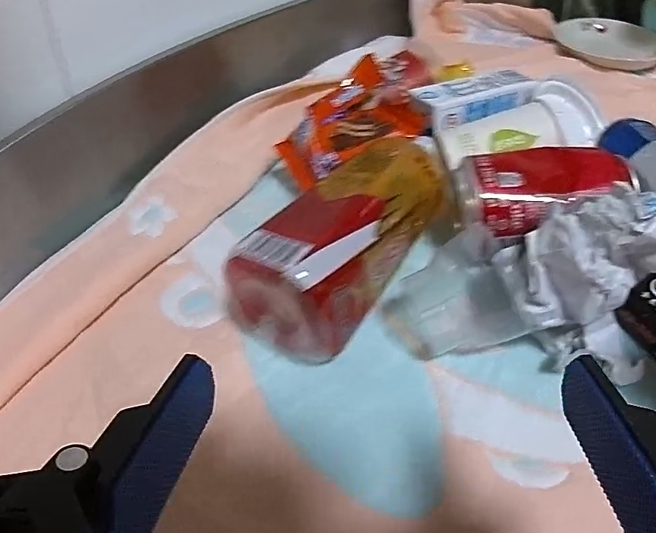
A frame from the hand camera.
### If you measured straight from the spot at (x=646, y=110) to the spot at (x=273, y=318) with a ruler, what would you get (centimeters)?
45.3 cm

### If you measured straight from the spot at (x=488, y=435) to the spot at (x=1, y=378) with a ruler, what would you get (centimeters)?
29.8 cm

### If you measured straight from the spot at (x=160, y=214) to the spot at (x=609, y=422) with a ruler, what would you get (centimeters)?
33.2 cm

